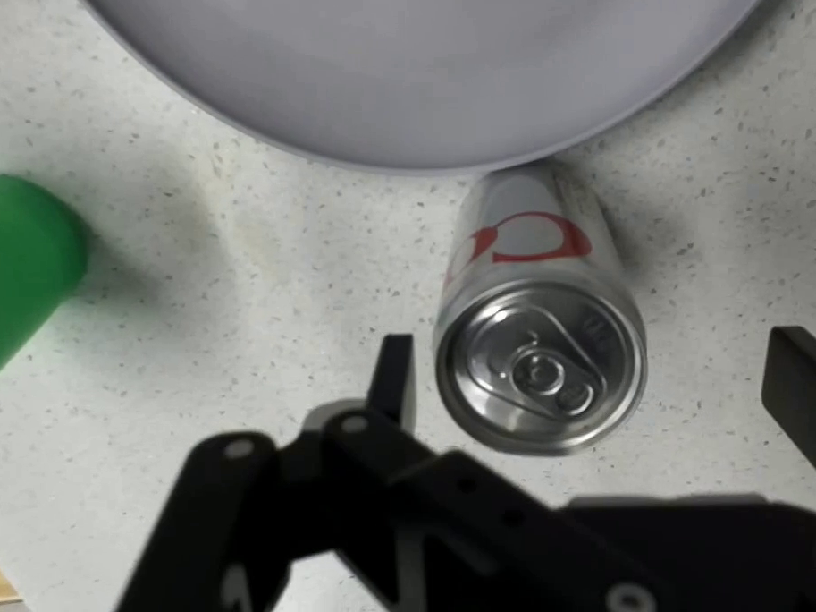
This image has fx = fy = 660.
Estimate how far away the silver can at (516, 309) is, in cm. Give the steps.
True span ≈ 4.5 cm
Edges: (439, 312), (635, 306)
Apparent span = √((635 - 439)² + (312 - 306)²) = 196 px
Depth = focal length · true span / apparent span = 660 · 4.5 / 196 = 15.2 cm
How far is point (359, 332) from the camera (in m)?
0.275
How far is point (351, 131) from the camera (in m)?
0.230
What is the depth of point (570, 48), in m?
0.217
